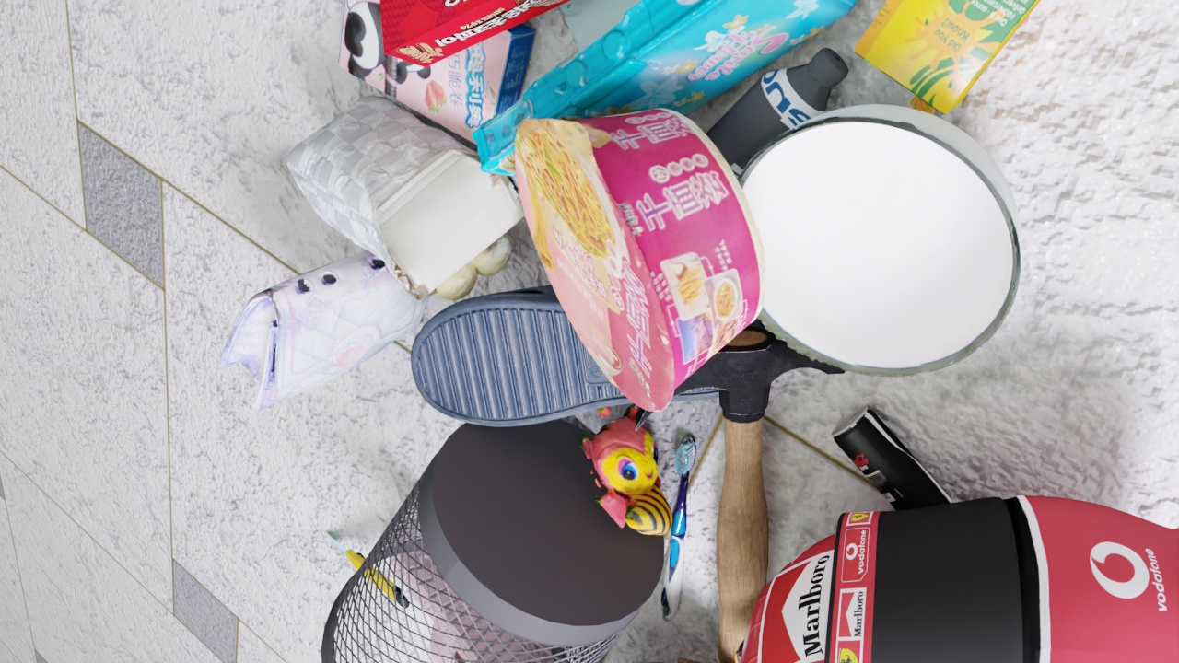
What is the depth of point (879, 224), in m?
0.427
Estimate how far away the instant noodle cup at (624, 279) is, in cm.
48.6
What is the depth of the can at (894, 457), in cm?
54.5
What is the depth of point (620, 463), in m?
0.613
